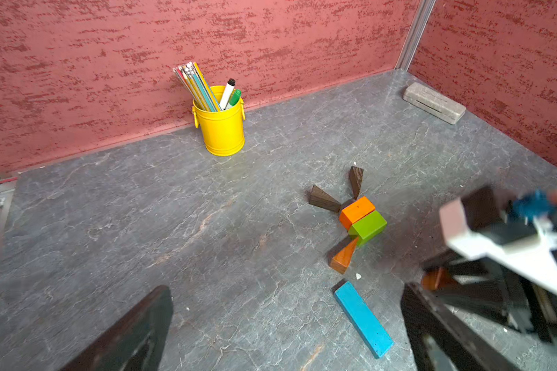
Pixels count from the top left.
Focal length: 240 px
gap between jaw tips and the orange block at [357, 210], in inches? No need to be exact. 14
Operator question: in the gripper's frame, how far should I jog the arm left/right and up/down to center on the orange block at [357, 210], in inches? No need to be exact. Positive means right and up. [5, -7]
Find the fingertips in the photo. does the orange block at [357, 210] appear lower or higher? higher
